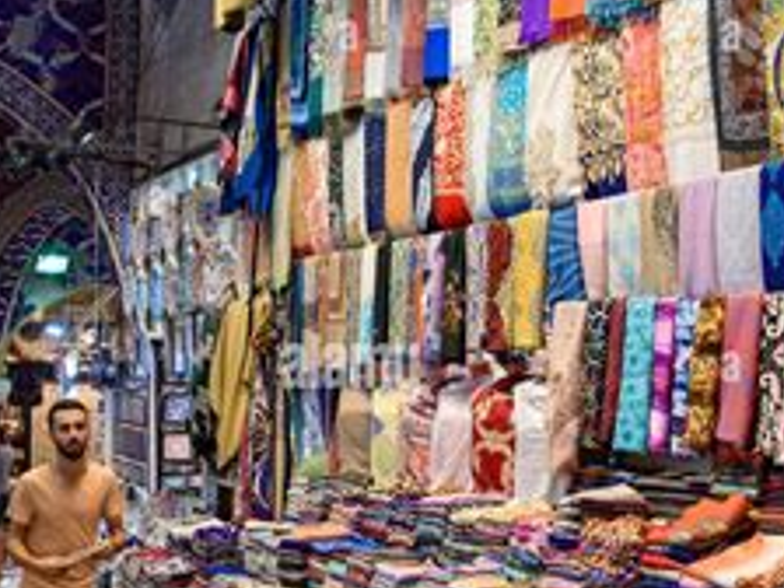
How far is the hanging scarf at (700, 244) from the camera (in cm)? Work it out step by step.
Opposite edges: (697, 179), (697, 298)
Actual size ≈ 30.9 cm
Size in pixels = 298 - 179 = 119 px
Focal length ≈ 1380 px
Distance from the camera = focal length × actual size / size in pixels = 1380 × 30.9 / 119 = 358.3 cm
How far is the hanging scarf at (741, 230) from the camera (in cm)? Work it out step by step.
Opposite edges: (736, 170), (739, 293)
Actual size ≈ 31.0 cm
Size in pixels = √((739 - 736)² + (293 - 170)²) = 123 px
Distance from the camera = focal length × actual size / size in pixels = 1380 × 31.0 / 123 = 347.8 cm
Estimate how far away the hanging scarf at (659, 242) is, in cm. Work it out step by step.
Opposite edges: (660, 188), (659, 296)
Actual size ≈ 29.8 cm
Size in pixels = √((660 - 659)² + (296 - 188)²) = 108 px
Distance from the camera = focal length × actual size / size in pixels = 1380 × 29.8 / 108 = 380.8 cm
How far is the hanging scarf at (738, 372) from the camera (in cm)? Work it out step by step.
Opposite edges: (745, 293), (732, 452)
Actual size ≈ 39.1 cm
Size in pixels = √((745 - 732)² + (452 - 293)²) = 160 px
Distance from the camera = focal length × actual size / size in pixels = 1380 × 39.1 / 160 = 337.2 cm
